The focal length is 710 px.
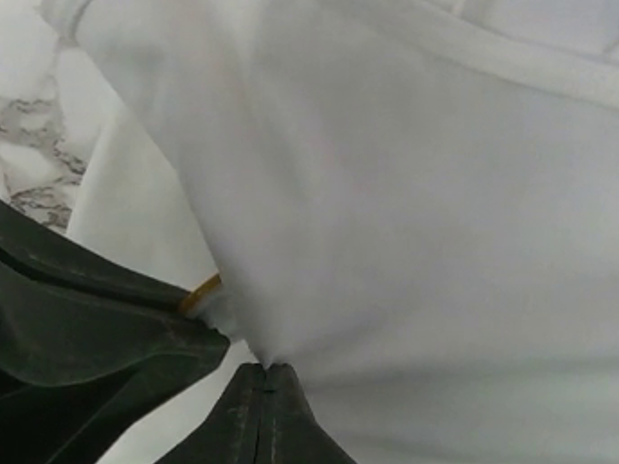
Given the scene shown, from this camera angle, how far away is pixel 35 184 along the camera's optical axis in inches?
8.35

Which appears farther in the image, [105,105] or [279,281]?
[105,105]

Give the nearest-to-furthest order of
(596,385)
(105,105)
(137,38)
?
(596,385), (137,38), (105,105)

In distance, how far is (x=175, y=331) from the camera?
0.137 metres

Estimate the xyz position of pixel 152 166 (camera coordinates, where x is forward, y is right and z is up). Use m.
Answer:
(0.193, -0.043, 0.018)

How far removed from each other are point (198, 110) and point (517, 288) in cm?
8.1

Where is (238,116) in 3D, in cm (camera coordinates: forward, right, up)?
(16.4, -1.6, 2.6)

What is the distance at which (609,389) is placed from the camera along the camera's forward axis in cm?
14.5

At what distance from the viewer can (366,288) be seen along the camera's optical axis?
0.154 m

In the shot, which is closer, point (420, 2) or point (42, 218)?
point (420, 2)

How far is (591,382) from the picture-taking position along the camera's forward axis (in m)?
0.146

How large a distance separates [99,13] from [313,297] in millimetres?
89

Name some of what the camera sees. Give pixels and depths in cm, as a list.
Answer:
- clothing (526, 249): 14.9 cm
- brooch (202, 290): 15.1 cm

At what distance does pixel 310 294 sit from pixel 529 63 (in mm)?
67

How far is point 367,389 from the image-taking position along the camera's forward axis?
0.510ft

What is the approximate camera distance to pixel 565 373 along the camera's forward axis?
0.147 meters

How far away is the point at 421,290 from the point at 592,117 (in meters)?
0.050

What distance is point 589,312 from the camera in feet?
0.475
